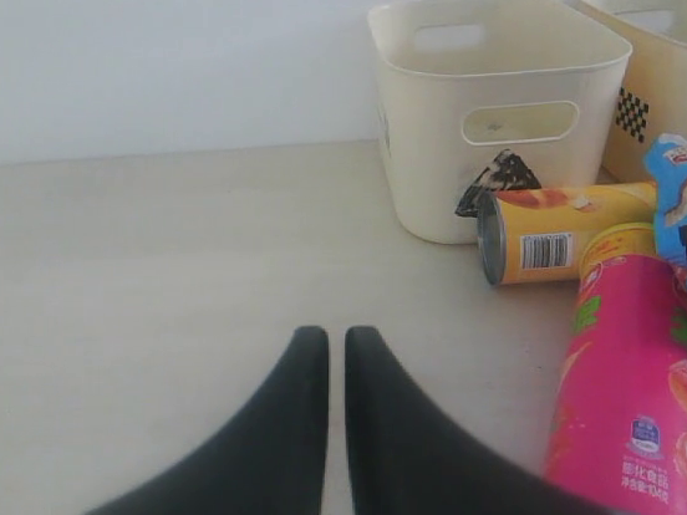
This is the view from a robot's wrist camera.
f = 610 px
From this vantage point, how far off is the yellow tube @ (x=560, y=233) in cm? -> The distance between the lens and the yellow tube @ (x=560, y=233) is 40.6 cm.
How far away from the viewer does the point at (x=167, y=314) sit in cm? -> The camera's distance to the point at (x=167, y=314) comes out to 44.9 cm.
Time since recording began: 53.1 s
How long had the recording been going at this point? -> The recording had been going for 53.1 s.
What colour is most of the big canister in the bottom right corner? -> Bright pink
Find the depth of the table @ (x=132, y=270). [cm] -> Looking through the camera, the table @ (x=132, y=270) is about 49.8 cm away.
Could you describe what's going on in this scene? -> A pale tabletop is mostly empty on the left, with a couple of cream bins standing at the back right. In front of them are an orange can lying on its side, a bright pink canister and part of a blue package. Two dark, blurry gripper fingers reach in from the bottom of the view.
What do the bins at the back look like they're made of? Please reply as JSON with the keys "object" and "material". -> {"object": "bins", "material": "plastic"}
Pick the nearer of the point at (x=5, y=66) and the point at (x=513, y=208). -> Weighing the point at (x=5, y=66) against the point at (x=513, y=208) for camera distance, the nearer is the point at (x=513, y=208).
